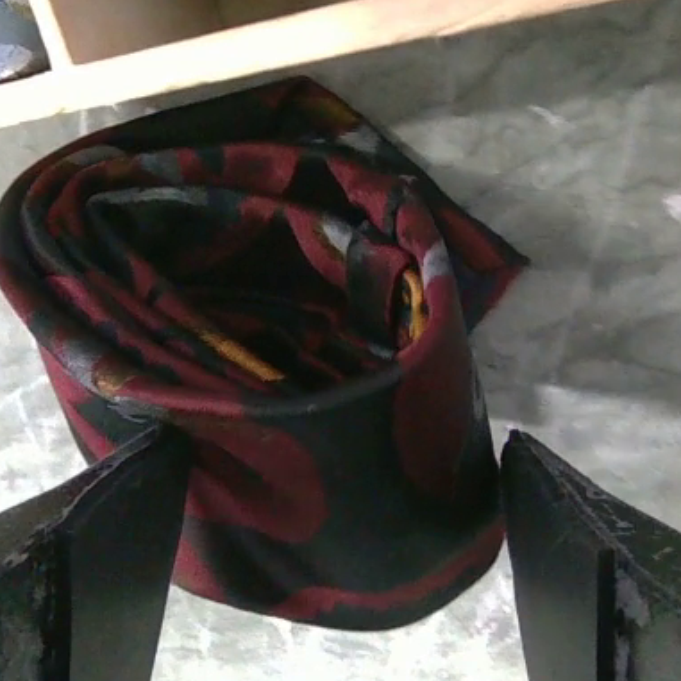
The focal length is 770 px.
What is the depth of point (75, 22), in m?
0.114
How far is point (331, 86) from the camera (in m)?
0.153
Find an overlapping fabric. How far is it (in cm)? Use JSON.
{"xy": [252, 283], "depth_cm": 15.3}
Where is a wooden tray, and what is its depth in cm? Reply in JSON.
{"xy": [174, 8], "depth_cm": 13.5}
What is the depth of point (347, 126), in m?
0.150
